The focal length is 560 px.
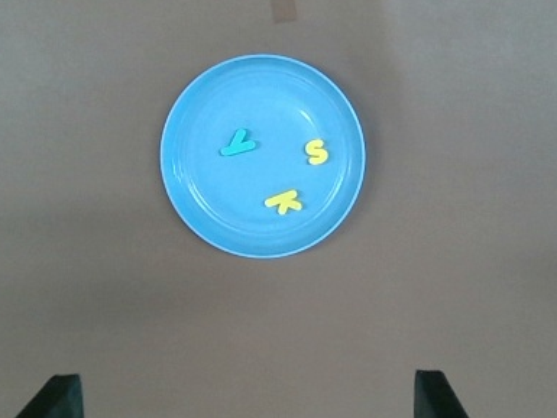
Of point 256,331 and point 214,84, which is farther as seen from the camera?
point 256,331

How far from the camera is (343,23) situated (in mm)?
535

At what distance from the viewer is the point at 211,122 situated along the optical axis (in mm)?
551

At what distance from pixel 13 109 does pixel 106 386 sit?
1.008 ft

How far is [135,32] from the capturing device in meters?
0.544

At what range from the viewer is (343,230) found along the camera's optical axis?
0.574m

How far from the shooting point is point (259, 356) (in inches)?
23.74

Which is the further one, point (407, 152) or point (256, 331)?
point (256, 331)

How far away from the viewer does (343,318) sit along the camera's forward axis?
0.592 metres

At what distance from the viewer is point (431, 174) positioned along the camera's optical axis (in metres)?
0.560

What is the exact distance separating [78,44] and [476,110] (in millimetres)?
400

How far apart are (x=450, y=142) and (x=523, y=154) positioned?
0.242 feet

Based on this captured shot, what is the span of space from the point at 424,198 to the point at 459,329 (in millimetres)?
143

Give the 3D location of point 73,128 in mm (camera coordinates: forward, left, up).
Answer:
(564, 207, 82)

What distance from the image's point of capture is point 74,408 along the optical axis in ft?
0.493

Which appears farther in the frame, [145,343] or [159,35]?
[145,343]

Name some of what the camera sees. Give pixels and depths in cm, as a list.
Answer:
- blue plate [211, 210]: 56.7 cm

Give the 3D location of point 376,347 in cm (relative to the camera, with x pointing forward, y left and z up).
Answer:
(59.7, -10.3, -14.5)
